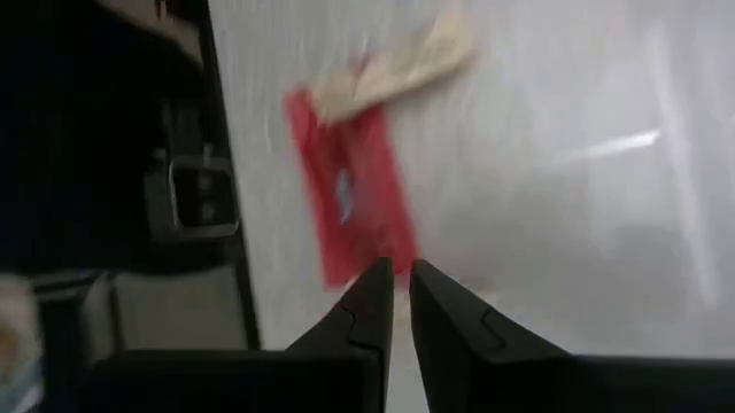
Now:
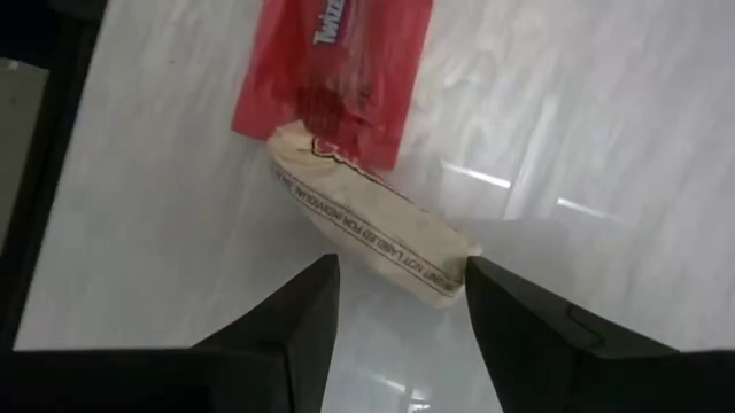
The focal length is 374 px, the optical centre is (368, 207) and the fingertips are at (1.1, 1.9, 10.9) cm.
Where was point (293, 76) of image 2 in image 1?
[341, 246]
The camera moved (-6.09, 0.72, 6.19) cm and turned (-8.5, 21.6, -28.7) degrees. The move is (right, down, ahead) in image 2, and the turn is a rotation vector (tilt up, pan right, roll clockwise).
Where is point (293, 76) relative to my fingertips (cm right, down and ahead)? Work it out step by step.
Same point in image 1: (341, 246)
Lens distortion: small
With the camera's turn undone = (341, 246) rotated by (8.5, -21.6, 28.7) degrees = (191, 136)
Parallax in x = 191 - 293 = -102 px
Pixels from centre = 191 - 368 = -177 px
Depth = (focal length · move right - pixels from centre · move ahead) / parallax = (374 · (-6.09) - (-177) · 6.19) / (-102) = (-2277.66 - (-1095.63)) / (-102) = -1182.03 / (-102) = 11.6 cm
Right of the camera = (x - centre x) · depth / focal length = (293 - 368) · 11.6 / 374 = -2.3 cm
Down from the camera = (y - centre y) · depth / focal length = (76 - 207) · 11.6 / 374 = -4.1 cm
From the fingertips = (right, down, depth) - fingertips = (-2.3, -4.1, 11.6) - (1.1, 1.9, 10.9) = (-3.4, -6.0, 0.7) cm
Between the fingers? no
